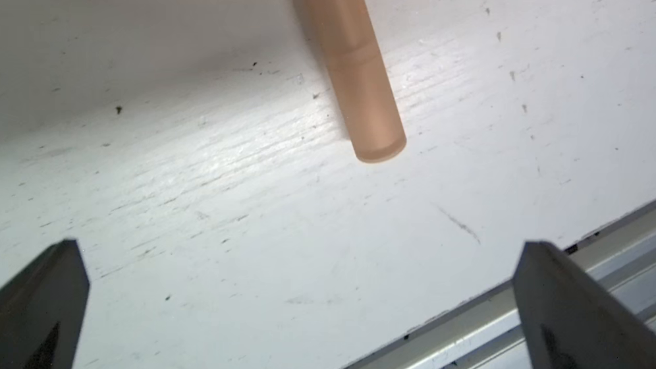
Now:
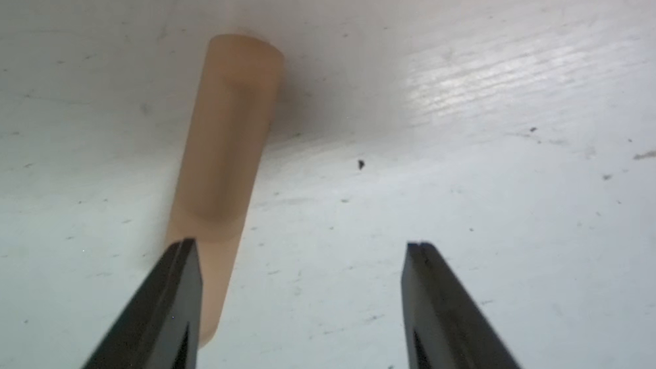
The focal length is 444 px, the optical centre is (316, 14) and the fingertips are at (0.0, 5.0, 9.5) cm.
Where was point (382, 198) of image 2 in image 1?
[140, 138]
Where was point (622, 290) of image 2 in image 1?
[344, 188]
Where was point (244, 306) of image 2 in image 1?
[19, 262]
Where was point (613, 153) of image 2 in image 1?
[316, 77]
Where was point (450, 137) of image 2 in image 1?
[191, 77]
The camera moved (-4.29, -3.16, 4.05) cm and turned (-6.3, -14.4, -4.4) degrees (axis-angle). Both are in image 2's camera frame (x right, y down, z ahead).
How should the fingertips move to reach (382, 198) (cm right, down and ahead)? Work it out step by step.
Same point in image 1: (140, 138)
Lens distortion: small
Without the rotation = (140, 138) rotated by (6.3, 14.4, 4.4) degrees = (256, 72)
Shift in x = 256 − 382 = -126 px
Pixels from centre = 256 − 316 = -60 px
Depth = (focal length × move right − pixels from centre × move ahead) / shift = (444 × (-4.29) − (-60) × 4.05) / (-126) = (-1904.76 − (-243)) / (-126) = -1661.76 / (-126) = 13.2 cm
Right of the camera ≈ 2.0 cm
Down from the camera ≈ 5.1 cm
From the fingertips = (right, down, depth) − fingertips = (2.0, 5.1, 13.2) − (0.0, 5.0, 9.5) = (2.0, 0.1, 3.7) cm
Is that point where the fingertips would close? no
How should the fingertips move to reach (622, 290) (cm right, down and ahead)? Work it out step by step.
Same point in image 1: (344, 188)
Lens distortion: small
Without the rotation = (344, 188) rotated by (6.3, 14.4, 4.4) degrees = (445, 146)
Shift in x = 445 − 622 = -177 px
Pixels from centre = 445 − 316 = 129 px
Depth = (focal length × move right − pixels from centre × move ahead) / shift = (444 × (-4.29) − 129 × 4.05) / (-177) = (-1904.76 − 522.45) / (-177) = -2427.21 / (-177) = 13.7 cm
Right of the camera ≈ 9.5 cm
Down from the camera ≈ 8.0 cm
From the fingertips = (right, down, depth) − fingertips = (9.5, 8.0, 13.7) − (0.0, 5.0, 9.5) = (9.5, 3.0, 4.2) cm
Is that point where the fingertips would close? no
